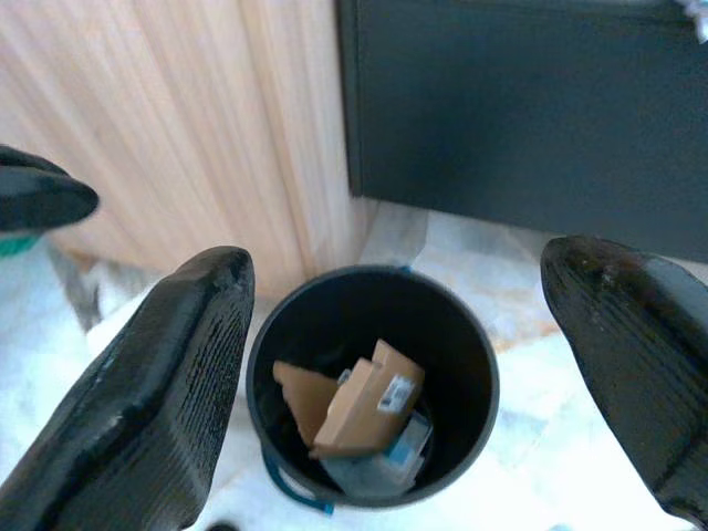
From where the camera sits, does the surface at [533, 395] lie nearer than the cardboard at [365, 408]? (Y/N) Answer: N
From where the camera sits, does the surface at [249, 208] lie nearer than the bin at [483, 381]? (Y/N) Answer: N
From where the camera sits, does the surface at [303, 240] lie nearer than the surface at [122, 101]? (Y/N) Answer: N
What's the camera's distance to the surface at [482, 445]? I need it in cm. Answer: 45.3 cm
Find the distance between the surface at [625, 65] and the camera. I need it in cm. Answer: 46.8 cm
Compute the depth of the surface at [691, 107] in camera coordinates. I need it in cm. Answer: 48.5 cm
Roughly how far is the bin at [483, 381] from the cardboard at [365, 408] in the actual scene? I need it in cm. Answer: 14.3 cm
